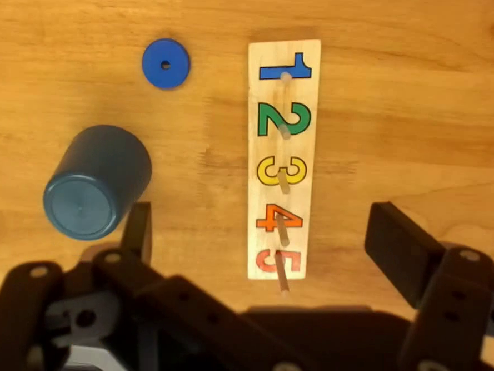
Input: If the robot shifts sideways to the camera's right, does it go away from or toward the blue-grey upturned cup?
Output: away from
Input: With col = int(2 * x / width), which index would the blue-grey upturned cup get, column 0 or column 1?
Output: column 0
